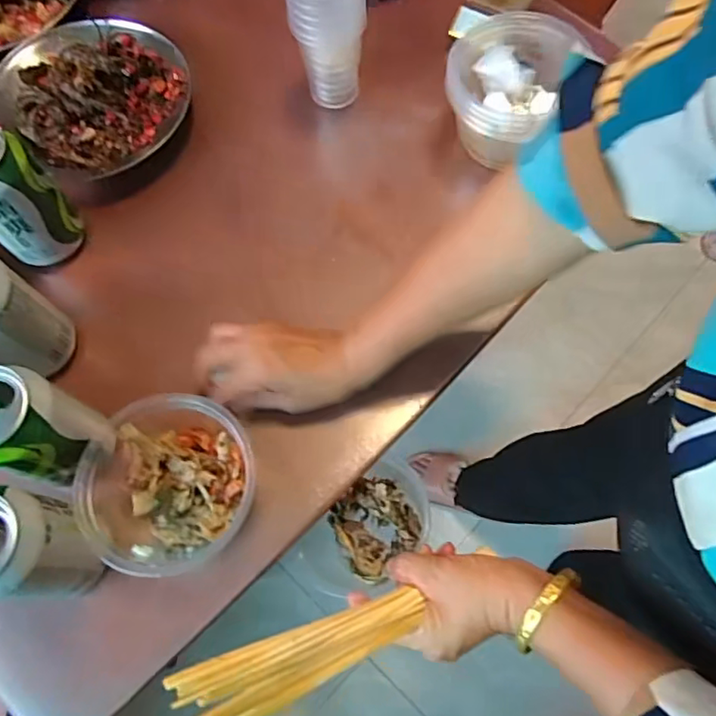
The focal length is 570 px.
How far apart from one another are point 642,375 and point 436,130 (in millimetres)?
866

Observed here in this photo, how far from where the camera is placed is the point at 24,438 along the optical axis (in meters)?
0.360

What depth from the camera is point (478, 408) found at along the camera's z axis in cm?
120.3

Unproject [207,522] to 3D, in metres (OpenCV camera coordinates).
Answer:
(-0.103, 0.114, 0.397)

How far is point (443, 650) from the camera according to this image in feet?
1.234

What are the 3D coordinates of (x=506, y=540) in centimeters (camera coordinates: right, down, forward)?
(28.3, 34.5, 106.7)

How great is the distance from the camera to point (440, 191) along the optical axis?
21.25 inches

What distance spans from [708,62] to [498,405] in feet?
3.333

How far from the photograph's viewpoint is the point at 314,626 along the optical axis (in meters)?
0.373

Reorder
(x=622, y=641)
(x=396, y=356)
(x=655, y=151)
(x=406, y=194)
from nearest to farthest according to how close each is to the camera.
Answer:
(x=655, y=151)
(x=622, y=641)
(x=396, y=356)
(x=406, y=194)

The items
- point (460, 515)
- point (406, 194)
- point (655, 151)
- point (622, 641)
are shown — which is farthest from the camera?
point (460, 515)

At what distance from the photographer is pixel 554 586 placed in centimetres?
35.6

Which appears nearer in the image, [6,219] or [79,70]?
[6,219]

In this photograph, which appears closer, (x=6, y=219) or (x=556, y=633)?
(x=556, y=633)

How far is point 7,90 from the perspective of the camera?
1.832 feet

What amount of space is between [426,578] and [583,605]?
0.333ft

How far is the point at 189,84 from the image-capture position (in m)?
0.561

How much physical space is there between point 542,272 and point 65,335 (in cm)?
36.8

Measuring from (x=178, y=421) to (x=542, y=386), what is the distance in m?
0.946

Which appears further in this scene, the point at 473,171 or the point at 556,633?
the point at 473,171

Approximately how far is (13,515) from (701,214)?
1.312 feet

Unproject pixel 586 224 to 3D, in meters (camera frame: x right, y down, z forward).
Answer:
(0.124, -0.072, 0.309)

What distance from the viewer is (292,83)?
574 mm
